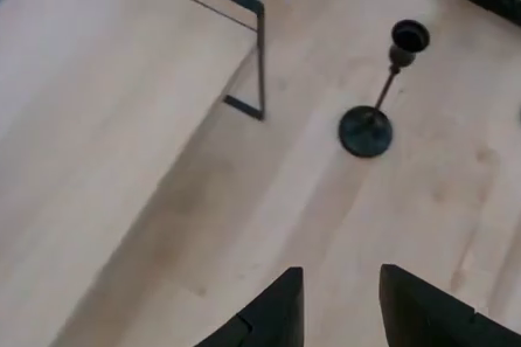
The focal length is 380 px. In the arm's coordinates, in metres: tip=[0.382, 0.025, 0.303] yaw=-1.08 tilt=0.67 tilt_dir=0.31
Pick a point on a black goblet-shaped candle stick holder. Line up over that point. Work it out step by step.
Black goblet-shaped candle stick holder: pixel (365, 127)
Going straight down, the gripper lands at: (273, 319)
Offset right in the image ~ 0.103 m
Offset up in the image ~ 0.224 m
Image right, in the arm's axes = (cos(yaw), sin(yaw)) = (cos(-1.08), sin(-1.08)) = (0.471, -0.882)
Image up, in the arm's axes = (-sin(yaw), cos(yaw)) = (0.882, 0.471)
Move = offset right * image right + offset up * image up = 0.103 * (0.471, -0.882) + 0.224 * (0.882, 0.471) = (0.246, 0.015) m
Target = tip + move = (0.382, 0.025) + (0.246, 0.015) = (0.628, 0.040) m
Length of the move = sqrt(0.246**2 + 0.015**2) = 0.246 m
Lined up to begin with (within 0.02 m)? 0.246 >= 0.02, so no
